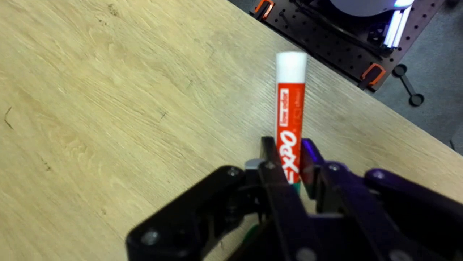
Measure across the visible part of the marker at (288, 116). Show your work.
Physical size ≈ 1.6 cm
Edges: (276, 116), (302, 118)
Size in the image = √((302 − 276)² + (118 − 116)²) = 26 px
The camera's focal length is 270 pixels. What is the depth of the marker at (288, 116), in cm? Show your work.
Distance = focal length × physical size ÷ size in the image = 270 × 1.6 ÷ 26 = 16.6 cm
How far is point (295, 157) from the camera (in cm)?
16.2
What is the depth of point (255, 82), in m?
0.382
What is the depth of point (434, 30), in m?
0.505
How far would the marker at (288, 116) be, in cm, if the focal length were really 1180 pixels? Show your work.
Distance = focal length × physical size ÷ size in the image = 1180 × 1.6 ÷ 26 = 72.6 cm
